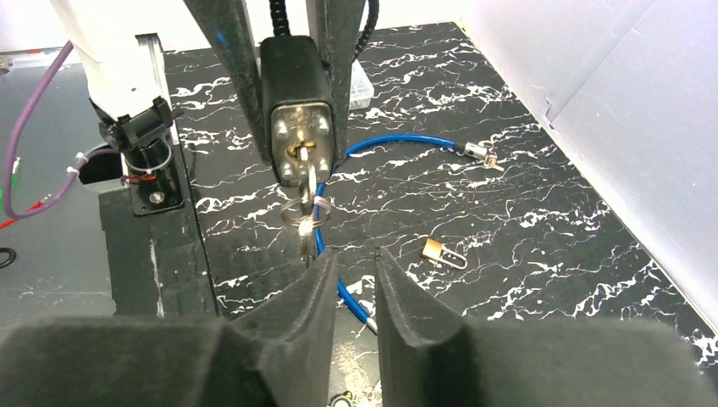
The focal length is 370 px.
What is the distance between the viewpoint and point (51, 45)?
0.68 meters

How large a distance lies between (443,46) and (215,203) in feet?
2.13

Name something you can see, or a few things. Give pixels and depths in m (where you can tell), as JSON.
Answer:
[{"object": "small brass padlock", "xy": [433, 248], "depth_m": 0.573}, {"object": "blue cable", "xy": [406, 137]}, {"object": "lock", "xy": [296, 86], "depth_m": 0.094}, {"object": "silver key", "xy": [309, 182], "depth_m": 0.108}]

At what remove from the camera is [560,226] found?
2.120 ft

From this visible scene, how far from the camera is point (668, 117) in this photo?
584mm

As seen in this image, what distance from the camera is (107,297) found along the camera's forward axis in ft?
1.54

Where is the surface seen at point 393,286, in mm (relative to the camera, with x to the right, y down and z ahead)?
(9, 22, 102)

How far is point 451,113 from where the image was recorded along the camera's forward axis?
0.76 m

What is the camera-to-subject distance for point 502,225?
2.057 feet

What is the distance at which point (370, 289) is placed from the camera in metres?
0.53

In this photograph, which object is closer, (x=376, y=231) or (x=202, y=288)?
(x=202, y=288)

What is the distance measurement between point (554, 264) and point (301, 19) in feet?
2.32

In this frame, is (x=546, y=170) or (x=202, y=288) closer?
(x=202, y=288)

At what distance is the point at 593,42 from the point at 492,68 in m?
0.23

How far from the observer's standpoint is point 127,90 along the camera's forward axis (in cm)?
42.2

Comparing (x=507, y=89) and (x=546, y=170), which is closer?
(x=546, y=170)

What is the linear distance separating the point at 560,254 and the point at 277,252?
46.7 cm

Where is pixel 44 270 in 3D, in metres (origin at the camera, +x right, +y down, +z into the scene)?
(-0.410, 0.083, 0.472)
